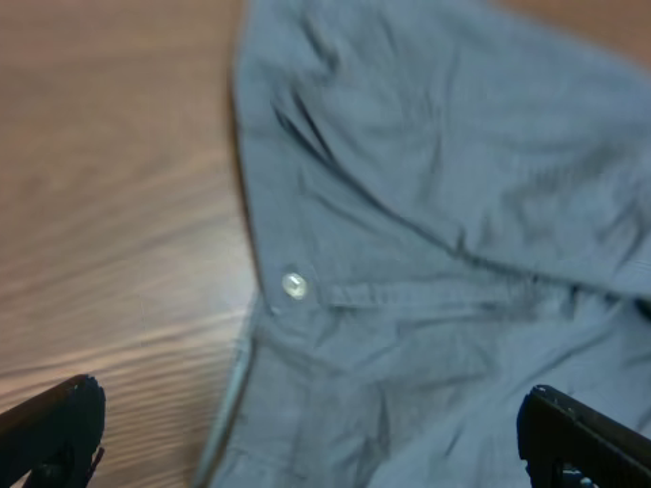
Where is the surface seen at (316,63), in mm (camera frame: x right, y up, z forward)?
(-8, 150, 364)

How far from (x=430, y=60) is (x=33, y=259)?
35.0cm

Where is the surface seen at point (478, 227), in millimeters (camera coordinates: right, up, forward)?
(121, 14, 354)

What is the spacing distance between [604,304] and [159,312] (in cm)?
34.3

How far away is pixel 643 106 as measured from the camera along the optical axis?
0.440 metres

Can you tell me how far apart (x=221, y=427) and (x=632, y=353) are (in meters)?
0.321

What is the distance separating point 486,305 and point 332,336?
0.122 m

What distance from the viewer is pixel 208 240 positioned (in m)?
0.301

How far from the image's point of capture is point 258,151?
0.330 m

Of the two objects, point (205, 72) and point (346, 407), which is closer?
point (346, 407)

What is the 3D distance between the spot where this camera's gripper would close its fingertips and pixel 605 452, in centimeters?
5.4

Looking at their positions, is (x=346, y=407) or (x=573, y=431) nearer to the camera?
(x=573, y=431)

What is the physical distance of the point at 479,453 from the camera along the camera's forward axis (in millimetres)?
302

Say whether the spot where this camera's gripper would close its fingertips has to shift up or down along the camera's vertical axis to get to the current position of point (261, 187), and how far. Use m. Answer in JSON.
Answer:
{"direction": "up", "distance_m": 0.075}

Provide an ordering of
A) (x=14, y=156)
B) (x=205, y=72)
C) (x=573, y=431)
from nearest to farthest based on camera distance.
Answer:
(x=573, y=431)
(x=14, y=156)
(x=205, y=72)

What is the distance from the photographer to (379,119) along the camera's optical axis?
36.2cm

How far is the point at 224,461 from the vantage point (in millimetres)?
263

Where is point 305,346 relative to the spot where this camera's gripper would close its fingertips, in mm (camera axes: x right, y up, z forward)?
(-10, -35, 200)

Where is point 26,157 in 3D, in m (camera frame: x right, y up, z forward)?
(-0.201, 0.058, 0.289)

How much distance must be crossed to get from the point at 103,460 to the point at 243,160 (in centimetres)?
20.8

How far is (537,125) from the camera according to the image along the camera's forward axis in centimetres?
40.0

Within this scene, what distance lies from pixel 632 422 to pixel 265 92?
37.8cm

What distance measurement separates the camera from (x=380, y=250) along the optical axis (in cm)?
32.9

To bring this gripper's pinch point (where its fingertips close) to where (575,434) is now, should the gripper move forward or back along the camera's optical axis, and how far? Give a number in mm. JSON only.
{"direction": "back", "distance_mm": 18}

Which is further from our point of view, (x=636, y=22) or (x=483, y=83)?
(x=636, y=22)

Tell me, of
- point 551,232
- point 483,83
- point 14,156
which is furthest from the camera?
point 483,83

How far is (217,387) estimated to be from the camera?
0.903 ft
